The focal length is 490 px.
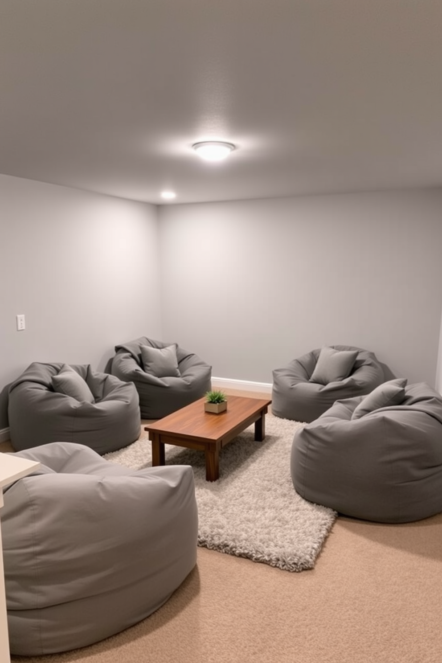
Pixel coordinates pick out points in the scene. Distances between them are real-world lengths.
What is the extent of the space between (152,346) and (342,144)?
3.50m

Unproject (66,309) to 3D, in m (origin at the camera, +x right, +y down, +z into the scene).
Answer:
(-1.58, -0.22, 5.02)

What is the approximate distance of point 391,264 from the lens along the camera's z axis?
5309 millimetres

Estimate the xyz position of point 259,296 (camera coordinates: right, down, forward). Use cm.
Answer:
(47, -43, 600)

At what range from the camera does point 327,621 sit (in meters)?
2.16

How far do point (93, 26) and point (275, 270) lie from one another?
4.37 meters

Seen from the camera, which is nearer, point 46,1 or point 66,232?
point 46,1

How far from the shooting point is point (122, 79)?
2.10 metres

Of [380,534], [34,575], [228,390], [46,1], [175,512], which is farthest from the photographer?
[228,390]

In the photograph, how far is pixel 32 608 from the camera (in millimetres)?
1923

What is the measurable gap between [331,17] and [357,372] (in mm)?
3809

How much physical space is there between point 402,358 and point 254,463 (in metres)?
2.42

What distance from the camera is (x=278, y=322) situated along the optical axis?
234 inches

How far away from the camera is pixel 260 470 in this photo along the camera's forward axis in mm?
3676

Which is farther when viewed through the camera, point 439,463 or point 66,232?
point 66,232

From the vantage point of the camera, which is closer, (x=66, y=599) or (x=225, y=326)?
(x=66, y=599)

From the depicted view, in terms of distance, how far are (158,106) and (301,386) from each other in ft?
10.2

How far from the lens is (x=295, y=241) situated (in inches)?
226

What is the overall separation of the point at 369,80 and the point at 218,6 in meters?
0.88

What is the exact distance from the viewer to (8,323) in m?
4.36

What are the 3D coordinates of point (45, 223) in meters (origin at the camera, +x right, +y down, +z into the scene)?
(-1.68, -1.04, 4.71)

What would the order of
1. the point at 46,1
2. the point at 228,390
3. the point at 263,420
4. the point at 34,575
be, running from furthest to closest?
the point at 228,390 → the point at 263,420 → the point at 34,575 → the point at 46,1

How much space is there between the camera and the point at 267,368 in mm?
6074
